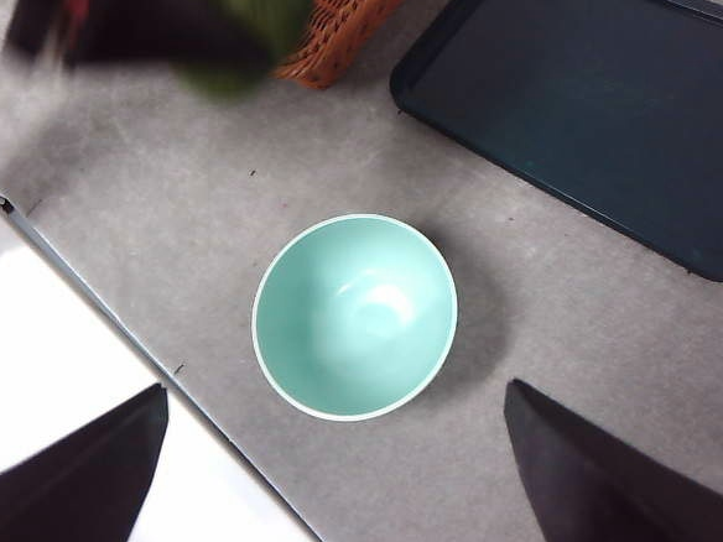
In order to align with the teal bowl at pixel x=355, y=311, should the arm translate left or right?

Right.

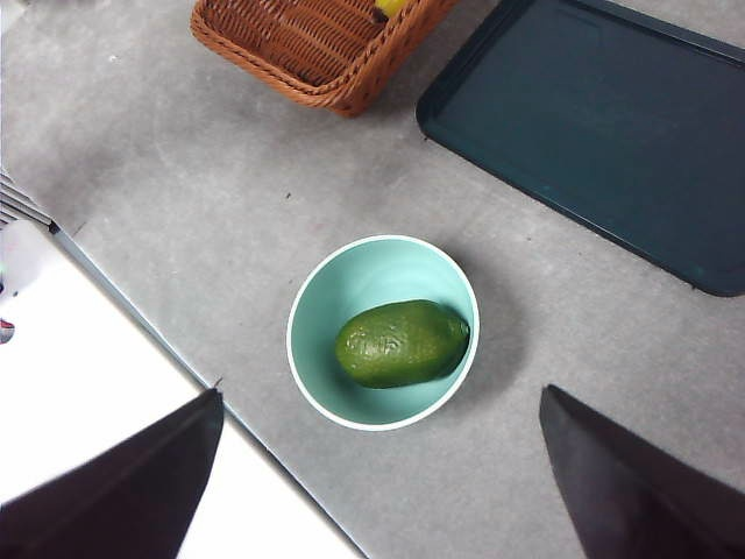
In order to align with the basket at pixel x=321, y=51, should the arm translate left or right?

Left.

